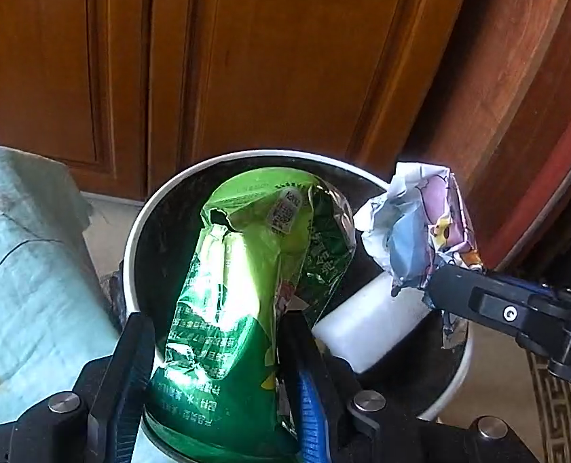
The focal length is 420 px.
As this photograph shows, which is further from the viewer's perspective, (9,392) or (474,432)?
(9,392)

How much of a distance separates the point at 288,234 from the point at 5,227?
20.0 centimetres

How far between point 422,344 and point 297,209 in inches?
7.26

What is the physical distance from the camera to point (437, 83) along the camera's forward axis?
0.763 meters

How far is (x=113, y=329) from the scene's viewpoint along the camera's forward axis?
20.3 cm

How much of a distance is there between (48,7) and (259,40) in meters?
0.332

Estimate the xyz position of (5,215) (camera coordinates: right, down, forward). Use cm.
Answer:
(-17.2, -0.9, 22.2)

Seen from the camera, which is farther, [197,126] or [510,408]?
[510,408]

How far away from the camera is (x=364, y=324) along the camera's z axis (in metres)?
0.242

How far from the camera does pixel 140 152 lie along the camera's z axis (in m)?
0.718

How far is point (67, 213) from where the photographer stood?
0.319 meters

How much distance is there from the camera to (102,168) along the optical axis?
0.744 metres

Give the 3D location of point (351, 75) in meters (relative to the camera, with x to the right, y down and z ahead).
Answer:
(0.108, -0.239, 0.624)

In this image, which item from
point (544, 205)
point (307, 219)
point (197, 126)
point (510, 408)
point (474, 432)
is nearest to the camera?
point (474, 432)

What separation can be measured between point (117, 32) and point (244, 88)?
0.216 metres

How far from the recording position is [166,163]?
742 mm

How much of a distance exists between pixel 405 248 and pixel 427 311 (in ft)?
0.326

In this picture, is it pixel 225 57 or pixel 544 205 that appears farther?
pixel 225 57

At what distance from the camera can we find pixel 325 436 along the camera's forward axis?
0.238ft

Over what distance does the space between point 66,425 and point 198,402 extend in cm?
3.1

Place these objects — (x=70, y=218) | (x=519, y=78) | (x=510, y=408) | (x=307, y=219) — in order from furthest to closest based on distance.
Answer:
(x=510, y=408) > (x=519, y=78) > (x=70, y=218) > (x=307, y=219)

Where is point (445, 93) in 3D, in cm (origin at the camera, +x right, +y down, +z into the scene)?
(31.1, -25.5, 73.6)

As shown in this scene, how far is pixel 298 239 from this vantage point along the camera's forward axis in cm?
10.8
